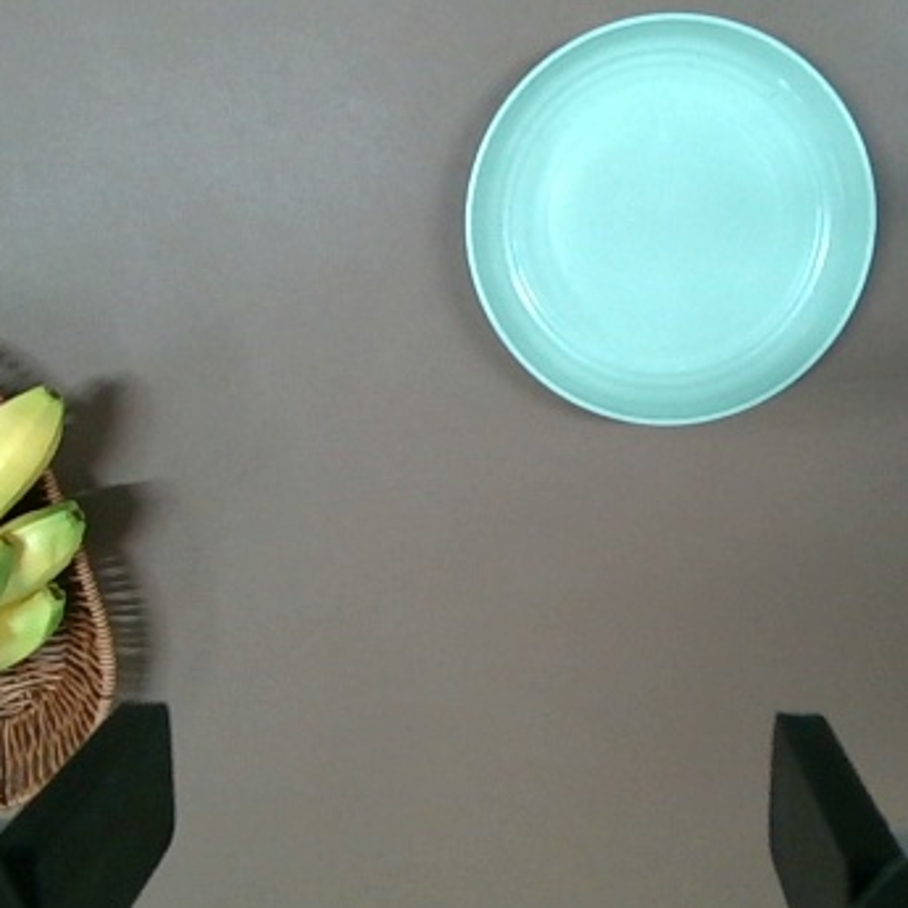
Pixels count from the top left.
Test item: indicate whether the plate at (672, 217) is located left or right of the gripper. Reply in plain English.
I'm going with right.
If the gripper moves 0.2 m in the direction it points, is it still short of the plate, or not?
Yep
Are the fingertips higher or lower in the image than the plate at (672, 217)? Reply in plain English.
The fingertips are lower in the image.
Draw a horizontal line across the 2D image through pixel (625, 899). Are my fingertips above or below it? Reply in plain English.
In the 2D image, the fingertips are above pixel (625, 899).
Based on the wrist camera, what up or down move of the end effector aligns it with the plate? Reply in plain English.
Move 0.116 m up.
